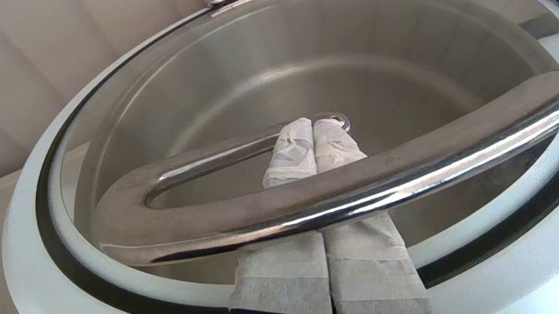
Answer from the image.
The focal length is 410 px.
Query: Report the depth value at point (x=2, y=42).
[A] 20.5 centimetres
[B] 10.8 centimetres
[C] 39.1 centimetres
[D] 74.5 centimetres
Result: C
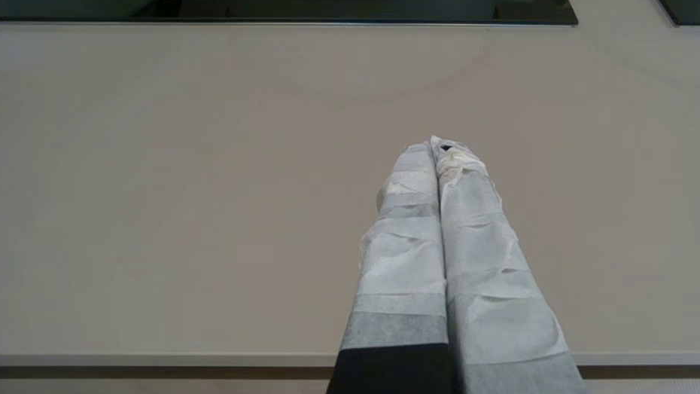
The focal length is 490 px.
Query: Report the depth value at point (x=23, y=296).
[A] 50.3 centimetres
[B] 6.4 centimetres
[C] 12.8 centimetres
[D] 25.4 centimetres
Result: D
